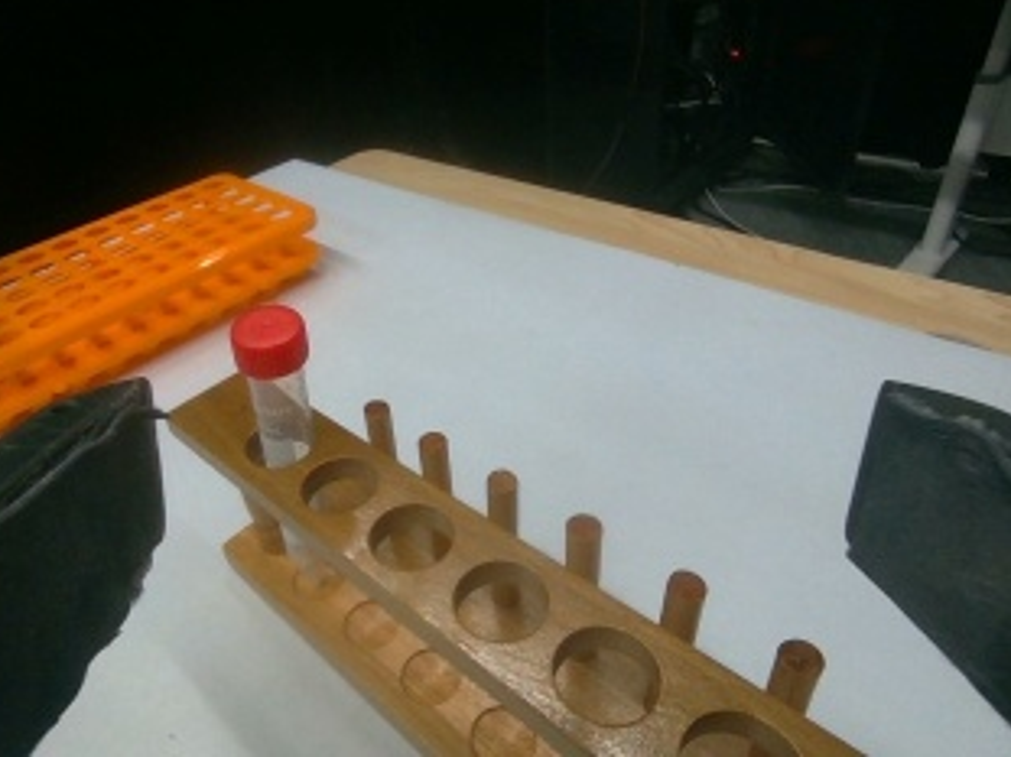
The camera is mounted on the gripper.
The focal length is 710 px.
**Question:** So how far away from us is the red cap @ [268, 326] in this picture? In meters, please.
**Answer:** It's 0.193m away.

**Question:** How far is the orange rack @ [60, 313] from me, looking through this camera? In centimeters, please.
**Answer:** 38.6cm from the camera.

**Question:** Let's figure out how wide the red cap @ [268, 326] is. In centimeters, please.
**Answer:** Somewhere near 2.0cm.

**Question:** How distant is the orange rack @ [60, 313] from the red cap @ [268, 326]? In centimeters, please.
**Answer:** approx 25.1cm

